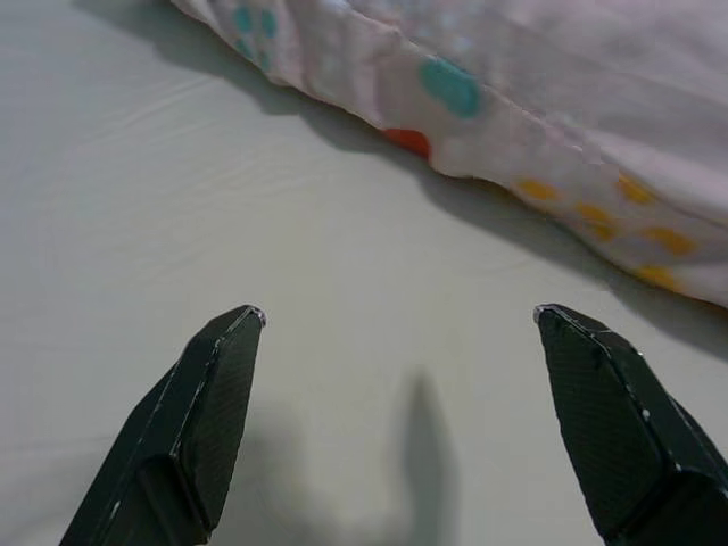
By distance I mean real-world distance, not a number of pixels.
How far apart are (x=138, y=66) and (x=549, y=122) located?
0.987ft

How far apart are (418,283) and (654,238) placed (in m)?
0.093

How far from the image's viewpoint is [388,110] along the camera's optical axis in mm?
227

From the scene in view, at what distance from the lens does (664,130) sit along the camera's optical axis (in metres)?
0.151

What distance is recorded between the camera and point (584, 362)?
0.088 meters

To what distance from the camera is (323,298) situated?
0.204m

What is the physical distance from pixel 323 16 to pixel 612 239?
16.5 centimetres

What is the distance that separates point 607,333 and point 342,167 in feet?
0.606

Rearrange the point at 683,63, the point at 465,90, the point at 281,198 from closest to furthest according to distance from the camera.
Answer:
the point at 683,63, the point at 465,90, the point at 281,198

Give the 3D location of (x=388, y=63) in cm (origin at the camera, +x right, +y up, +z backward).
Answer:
(0.9, 9.4, -20.8)

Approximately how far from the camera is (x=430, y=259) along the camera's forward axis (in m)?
0.211

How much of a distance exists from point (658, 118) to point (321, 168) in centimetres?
15.6

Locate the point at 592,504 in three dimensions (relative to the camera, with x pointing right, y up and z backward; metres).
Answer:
(0.040, -0.041, -0.081)

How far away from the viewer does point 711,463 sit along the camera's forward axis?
2.52 inches

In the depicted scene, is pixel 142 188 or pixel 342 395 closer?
pixel 342 395

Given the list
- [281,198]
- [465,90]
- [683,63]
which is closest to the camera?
[683,63]

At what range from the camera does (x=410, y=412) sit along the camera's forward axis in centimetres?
17.2

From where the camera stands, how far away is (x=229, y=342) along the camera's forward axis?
0.289ft

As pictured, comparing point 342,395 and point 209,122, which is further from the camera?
point 209,122

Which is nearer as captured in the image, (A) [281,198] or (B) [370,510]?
(B) [370,510]

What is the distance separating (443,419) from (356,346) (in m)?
0.044

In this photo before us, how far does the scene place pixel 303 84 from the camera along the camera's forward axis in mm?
257

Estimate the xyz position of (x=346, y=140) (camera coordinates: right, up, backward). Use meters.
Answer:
(-0.012, 0.074, -0.259)
